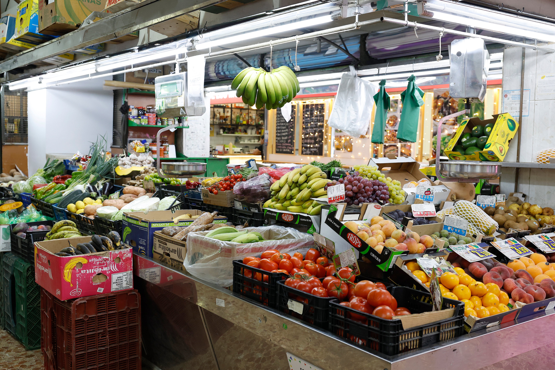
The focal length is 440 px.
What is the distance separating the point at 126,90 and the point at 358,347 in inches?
319

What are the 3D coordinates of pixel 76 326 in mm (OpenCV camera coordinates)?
(-1275, 896, 2803)

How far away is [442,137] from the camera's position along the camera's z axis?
7.57m

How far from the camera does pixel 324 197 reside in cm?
296

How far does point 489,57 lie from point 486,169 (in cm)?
149

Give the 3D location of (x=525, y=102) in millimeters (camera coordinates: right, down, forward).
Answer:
(2137, -711, 3807)

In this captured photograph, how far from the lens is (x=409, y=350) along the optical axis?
165cm

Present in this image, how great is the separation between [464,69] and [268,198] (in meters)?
1.63

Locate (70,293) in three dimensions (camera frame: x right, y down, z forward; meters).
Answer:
(-1.31, 0.68, 2.79)

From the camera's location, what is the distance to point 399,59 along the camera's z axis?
5426 mm

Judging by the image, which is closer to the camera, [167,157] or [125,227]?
[125,227]

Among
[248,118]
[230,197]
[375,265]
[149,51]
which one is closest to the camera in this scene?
[375,265]

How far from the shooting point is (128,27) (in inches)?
152

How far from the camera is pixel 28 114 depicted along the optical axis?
30.2 ft

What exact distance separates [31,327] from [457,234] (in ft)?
11.4

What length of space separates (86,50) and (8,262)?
2.61 m

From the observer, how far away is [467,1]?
2736 mm

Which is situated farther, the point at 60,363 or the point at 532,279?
the point at 60,363

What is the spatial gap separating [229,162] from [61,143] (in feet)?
13.0

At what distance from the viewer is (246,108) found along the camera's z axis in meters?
13.7

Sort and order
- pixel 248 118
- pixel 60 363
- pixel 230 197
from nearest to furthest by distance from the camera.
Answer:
pixel 60 363 → pixel 230 197 → pixel 248 118

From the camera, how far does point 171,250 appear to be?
299 centimetres

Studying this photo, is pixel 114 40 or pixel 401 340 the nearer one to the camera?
pixel 401 340
